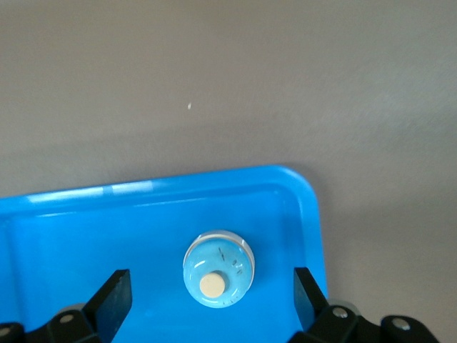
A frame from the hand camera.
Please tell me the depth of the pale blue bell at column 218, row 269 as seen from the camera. I'd say 219 mm.
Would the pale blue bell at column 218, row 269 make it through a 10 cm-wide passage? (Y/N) Y.
